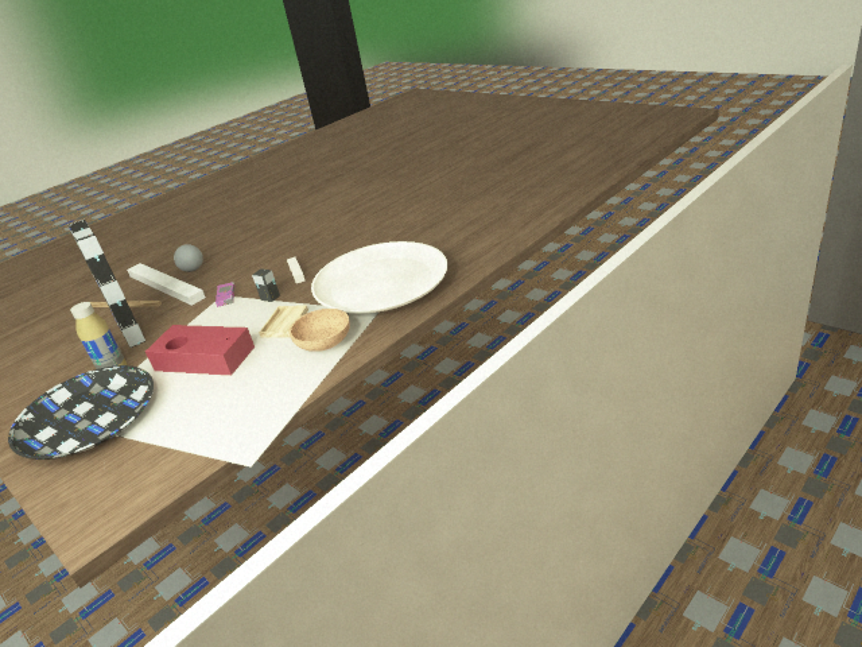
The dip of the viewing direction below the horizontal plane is 33°.
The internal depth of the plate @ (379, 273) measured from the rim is 2 centimeters.
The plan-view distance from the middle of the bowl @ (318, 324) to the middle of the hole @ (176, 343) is 23 centimeters.
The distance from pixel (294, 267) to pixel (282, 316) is 16 centimeters.
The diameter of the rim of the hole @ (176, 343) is 4 centimeters.
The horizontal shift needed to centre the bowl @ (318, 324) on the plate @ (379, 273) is 18 centimeters.
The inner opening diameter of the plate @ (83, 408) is 20 centimeters.
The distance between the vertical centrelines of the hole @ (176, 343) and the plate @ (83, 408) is 16 centimeters.
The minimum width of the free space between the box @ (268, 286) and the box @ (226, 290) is 5 centimeters.
